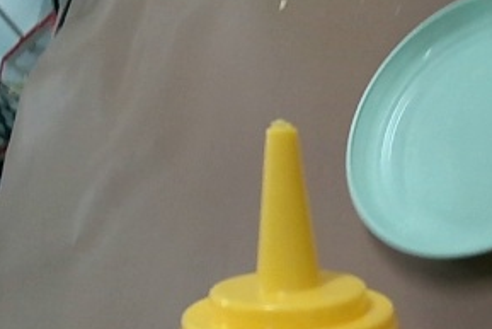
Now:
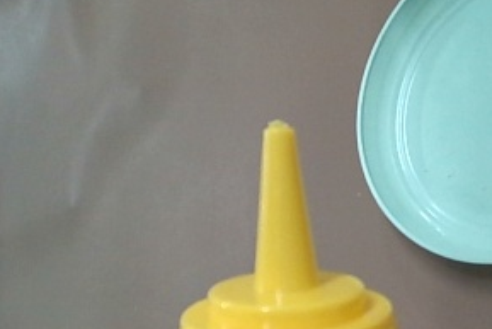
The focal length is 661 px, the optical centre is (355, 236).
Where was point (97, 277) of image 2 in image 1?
[86, 305]
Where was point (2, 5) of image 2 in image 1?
[39, 76]
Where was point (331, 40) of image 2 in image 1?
[331, 91]
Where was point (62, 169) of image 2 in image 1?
[69, 211]
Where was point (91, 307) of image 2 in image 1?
out of view
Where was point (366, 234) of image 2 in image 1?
[347, 249]
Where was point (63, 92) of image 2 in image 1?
[82, 145]
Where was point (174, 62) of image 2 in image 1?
[189, 115]
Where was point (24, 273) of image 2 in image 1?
[14, 307]
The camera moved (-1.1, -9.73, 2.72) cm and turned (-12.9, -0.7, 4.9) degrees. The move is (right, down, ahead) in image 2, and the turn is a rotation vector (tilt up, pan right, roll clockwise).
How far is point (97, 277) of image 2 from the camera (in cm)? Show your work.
In image 1: (86, 305)
Lens distortion: small
Corrected for the turn = (86, 305) rotated by (12.9, 0.7, -4.9) degrees = (96, 178)
Shift in y = 178 - 277 = -99 px
Pixels from centre = 178 - 236 = -58 px
Depth = (focal length × move down - pixels from centre × move ahead) / shift = (661 × (-9.73) - (-58) × 2.72) / (-99) = (-6431.53 - (-157.76)) / (-99) = -6273.77 / (-99) = 63.4 cm
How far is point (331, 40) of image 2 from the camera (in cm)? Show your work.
In image 1: (331, 91)
Lens distortion: small
Corrected for the turn = (331, 91) rotated by (12.9, 0.7, -4.9) degrees = (318, -73)
Shift in y = -73 - 40 = -113 px
Pixels from centre = -73 - 236 = -309 px
Depth = (focal length × move down - pixels from centre × move ahead) / shift = (661 × (-9.73) - (-309) × 2.72) / (-113) = (-6431.53 - (-840.48)) / (-113) = -5591.05 / (-113) = 49.5 cm
